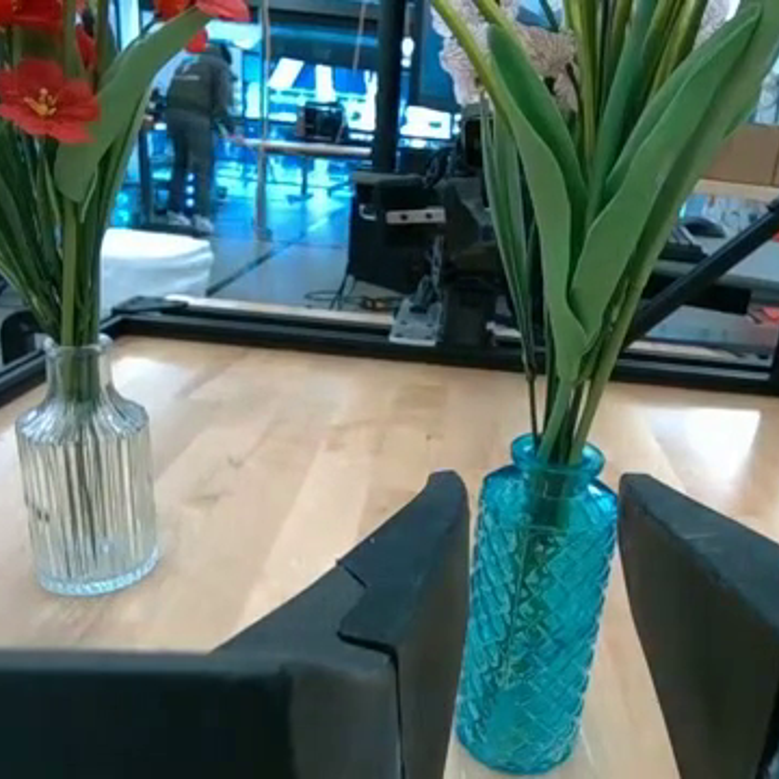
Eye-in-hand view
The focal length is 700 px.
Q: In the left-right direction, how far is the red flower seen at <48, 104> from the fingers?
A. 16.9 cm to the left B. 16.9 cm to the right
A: A. 16.9 cm to the left
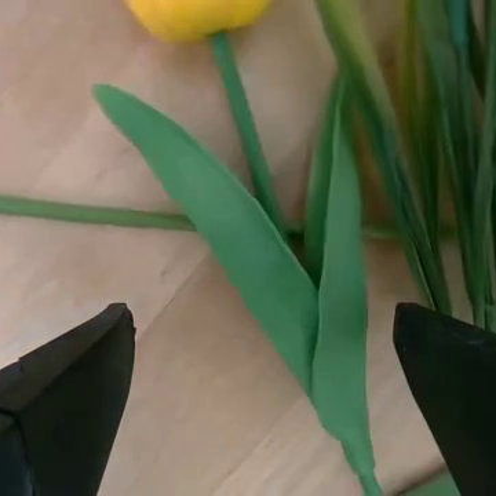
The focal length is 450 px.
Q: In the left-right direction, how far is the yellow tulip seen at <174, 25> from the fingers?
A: 2.0 cm to the left.
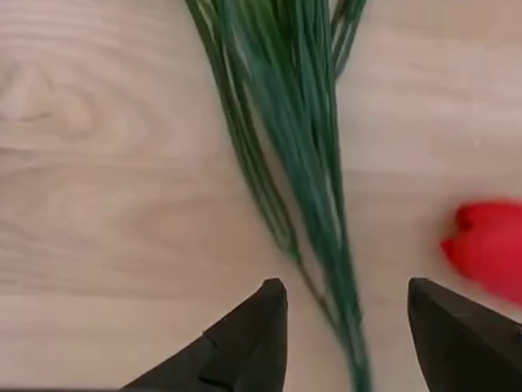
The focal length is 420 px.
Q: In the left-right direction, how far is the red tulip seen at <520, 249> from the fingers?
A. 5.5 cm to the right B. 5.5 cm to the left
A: A. 5.5 cm to the right
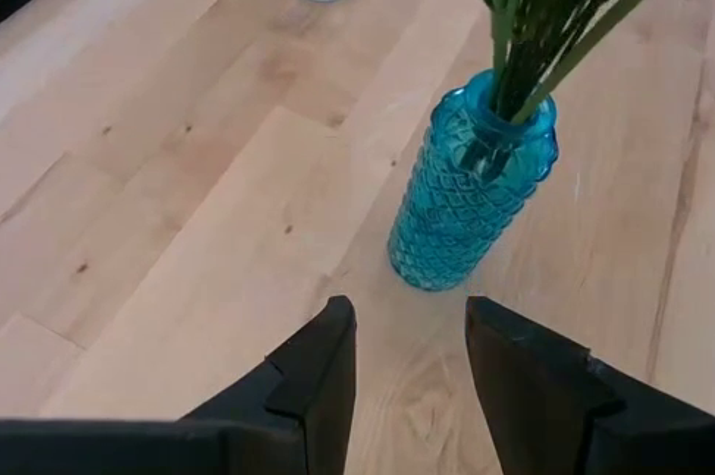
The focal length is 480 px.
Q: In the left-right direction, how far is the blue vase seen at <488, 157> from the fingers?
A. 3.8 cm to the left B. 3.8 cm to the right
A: B. 3.8 cm to the right
